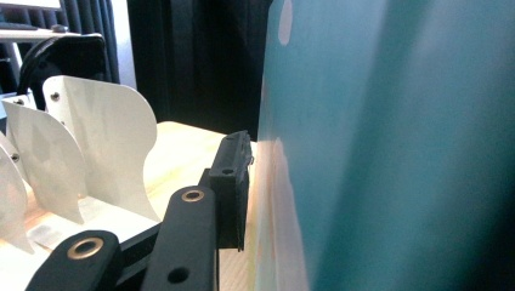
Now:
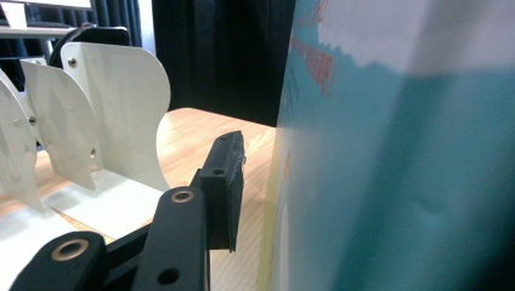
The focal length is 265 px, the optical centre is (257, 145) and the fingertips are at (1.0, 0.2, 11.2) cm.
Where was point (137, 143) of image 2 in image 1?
[122, 169]
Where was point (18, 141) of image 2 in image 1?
[1, 178]
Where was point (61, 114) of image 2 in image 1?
[44, 149]
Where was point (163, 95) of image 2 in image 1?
[148, 126]
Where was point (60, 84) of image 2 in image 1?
[43, 122]
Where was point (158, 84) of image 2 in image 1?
[143, 117]
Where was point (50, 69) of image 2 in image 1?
[34, 111]
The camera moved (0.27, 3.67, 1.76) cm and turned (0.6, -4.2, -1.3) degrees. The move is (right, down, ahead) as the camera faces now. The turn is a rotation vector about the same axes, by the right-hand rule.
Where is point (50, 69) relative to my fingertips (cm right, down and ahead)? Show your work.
Same point in image 1: (34, 111)
Lens distortion: small
Without the rotation = (34, 111) rotated by (-0.6, 4.2, 1.3) degrees = (66, 111)
Shift in y = 111 - 69 = 42 px
Pixels from centre = 111 - 145 = -34 px
Depth = (focal length * move down - pixels from centre * move ahead) / shift = (265 * 3.67 - (-34) * 1.76) / 42 = (972.55 - (-59.84)) / 42 = 1032.39 / 42 = 24.6 cm
Right of the camera: about -19.5 cm
Down from the camera: about -7.2 cm
Offset = (right, down, depth) - fingertips = (-19.5, -7.2, 24.6) - (1.0, 0.2, 11.2) = (-20.5, -7.4, 13.4) cm
Between the fingers? no
